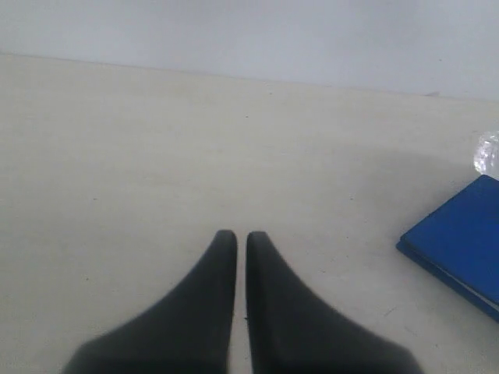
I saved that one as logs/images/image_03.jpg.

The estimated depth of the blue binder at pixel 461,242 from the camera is 36.2 centimeters.
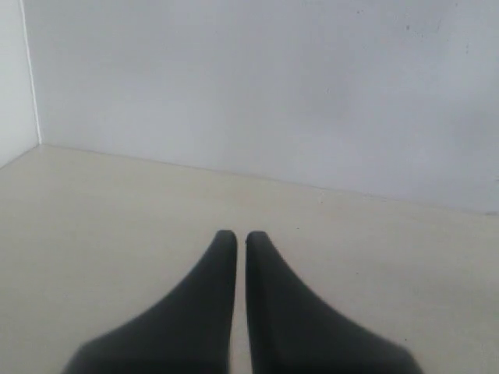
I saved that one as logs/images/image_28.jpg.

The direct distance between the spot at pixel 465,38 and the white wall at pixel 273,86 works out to 27.9 centimeters.
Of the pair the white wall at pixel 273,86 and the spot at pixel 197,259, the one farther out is the white wall at pixel 273,86.
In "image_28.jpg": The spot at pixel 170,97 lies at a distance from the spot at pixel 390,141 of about 37.2 centimeters.
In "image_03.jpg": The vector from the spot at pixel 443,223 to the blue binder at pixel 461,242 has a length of 2.4 centimeters.
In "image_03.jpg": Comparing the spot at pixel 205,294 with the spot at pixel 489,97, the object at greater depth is the spot at pixel 489,97.
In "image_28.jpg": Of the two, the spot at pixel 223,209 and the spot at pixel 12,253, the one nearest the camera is the spot at pixel 12,253.
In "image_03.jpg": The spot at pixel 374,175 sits 45.3 centimeters from the camera.
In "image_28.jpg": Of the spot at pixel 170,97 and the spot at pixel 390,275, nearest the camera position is the spot at pixel 390,275.
